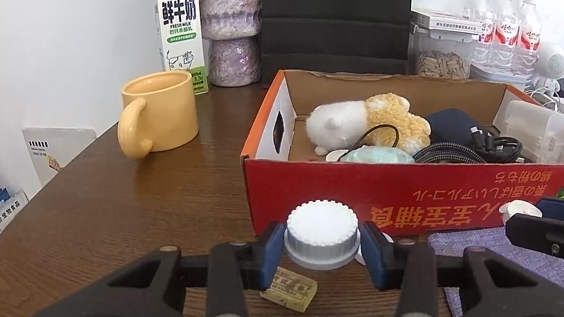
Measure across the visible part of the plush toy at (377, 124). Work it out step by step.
Physical size ≈ 13.0 cm
Opposite edges: (305, 124), (428, 124)
Apparent size = 428 - 305 = 123 px
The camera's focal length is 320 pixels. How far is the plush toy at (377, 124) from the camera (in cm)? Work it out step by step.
Distance = focal length * physical size / apparent size = 320 * 13.0 / 123 = 33.8 cm
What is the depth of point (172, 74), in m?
0.395
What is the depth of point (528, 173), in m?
0.211
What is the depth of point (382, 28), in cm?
51.1
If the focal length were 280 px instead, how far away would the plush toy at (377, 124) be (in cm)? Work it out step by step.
Distance = focal length * physical size / apparent size = 280 * 13.0 / 123 = 29.6 cm
